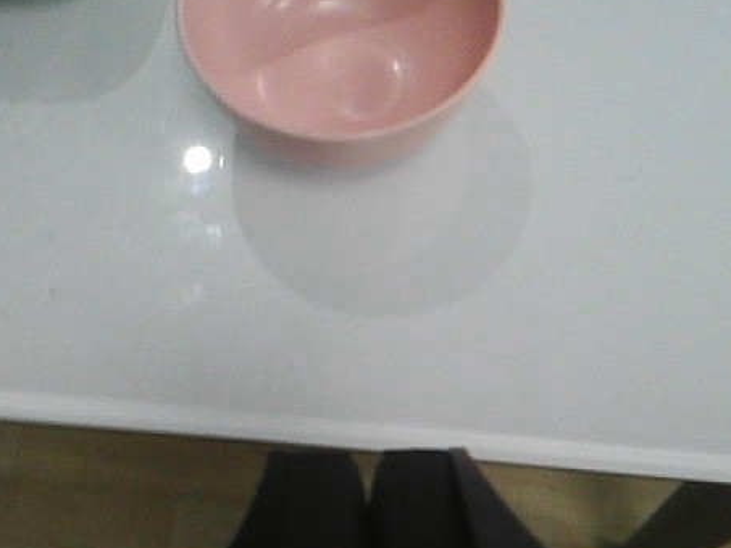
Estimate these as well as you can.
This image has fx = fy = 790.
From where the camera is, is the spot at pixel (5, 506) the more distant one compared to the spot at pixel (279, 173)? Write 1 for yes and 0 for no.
1
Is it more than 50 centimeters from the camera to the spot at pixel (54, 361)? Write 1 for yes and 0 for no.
0
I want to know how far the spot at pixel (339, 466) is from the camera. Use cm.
10.1 centimeters.
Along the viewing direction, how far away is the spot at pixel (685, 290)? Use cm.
34.2 centimeters.
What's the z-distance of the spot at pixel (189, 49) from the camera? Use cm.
32.5 centimeters.
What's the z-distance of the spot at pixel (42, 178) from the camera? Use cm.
36.5 centimeters.
